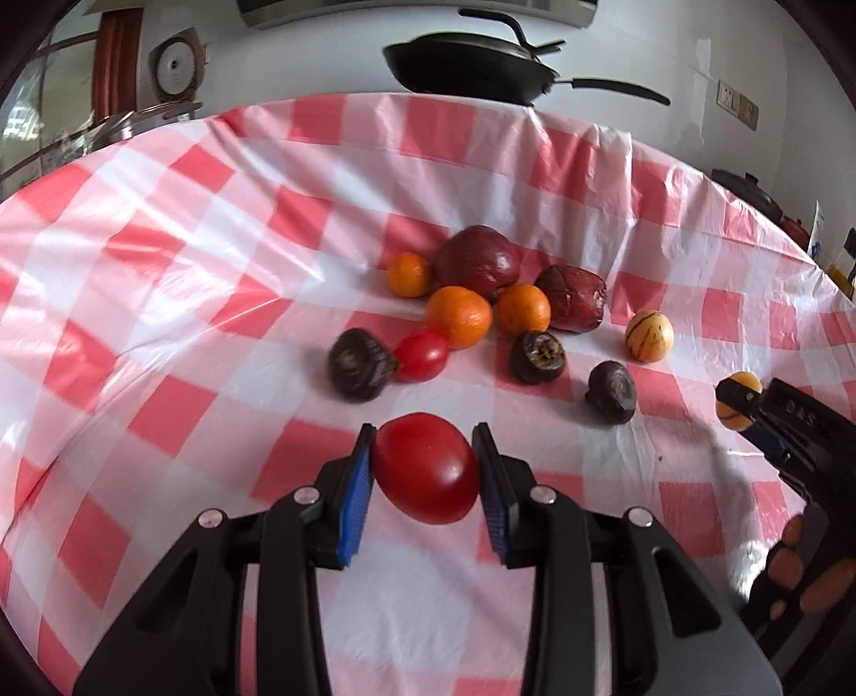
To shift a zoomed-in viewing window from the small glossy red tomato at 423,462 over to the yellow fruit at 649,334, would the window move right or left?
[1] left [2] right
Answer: [2]
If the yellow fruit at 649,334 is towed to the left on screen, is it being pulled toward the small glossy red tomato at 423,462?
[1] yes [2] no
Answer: [1]
